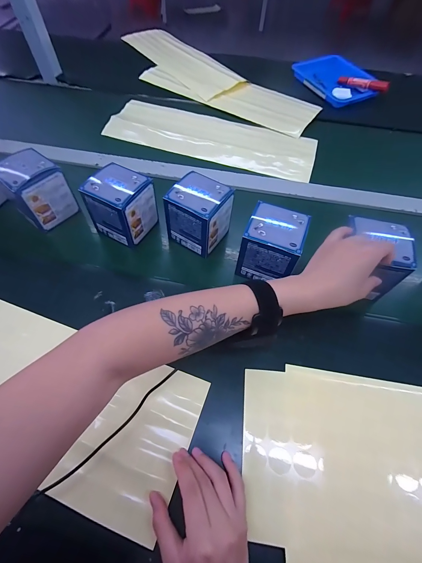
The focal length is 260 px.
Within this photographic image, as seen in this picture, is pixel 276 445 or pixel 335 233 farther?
pixel 335 233

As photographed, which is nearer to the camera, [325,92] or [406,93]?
[325,92]

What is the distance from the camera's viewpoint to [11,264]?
538 millimetres

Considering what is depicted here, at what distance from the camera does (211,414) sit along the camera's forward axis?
31.6cm

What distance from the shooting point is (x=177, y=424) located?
31.6 centimetres

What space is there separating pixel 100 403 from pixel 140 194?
308 mm

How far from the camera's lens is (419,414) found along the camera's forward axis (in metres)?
0.33

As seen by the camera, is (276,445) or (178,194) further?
(178,194)

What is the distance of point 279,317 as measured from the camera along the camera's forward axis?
26.8cm

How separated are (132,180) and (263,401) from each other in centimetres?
37.1

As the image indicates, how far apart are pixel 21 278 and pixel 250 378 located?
522 millimetres

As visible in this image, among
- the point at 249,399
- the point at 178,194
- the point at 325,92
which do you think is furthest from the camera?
the point at 325,92

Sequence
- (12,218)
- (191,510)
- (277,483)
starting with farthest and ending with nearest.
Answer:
(12,218), (277,483), (191,510)

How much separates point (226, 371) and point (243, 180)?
393mm

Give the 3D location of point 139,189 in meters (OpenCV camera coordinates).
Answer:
(-0.110, -0.141, 0.400)

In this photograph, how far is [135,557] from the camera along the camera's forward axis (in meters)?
0.38

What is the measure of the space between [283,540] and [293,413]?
116mm

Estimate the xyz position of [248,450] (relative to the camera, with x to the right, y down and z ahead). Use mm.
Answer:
(43, 194, 297)

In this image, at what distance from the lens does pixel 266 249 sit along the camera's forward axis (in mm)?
362

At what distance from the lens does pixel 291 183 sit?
56.5 cm

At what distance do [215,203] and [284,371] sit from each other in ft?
0.82

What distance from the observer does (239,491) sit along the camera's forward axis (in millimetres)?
264

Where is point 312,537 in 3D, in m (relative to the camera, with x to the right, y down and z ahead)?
(0.099, 0.250, 0.254)
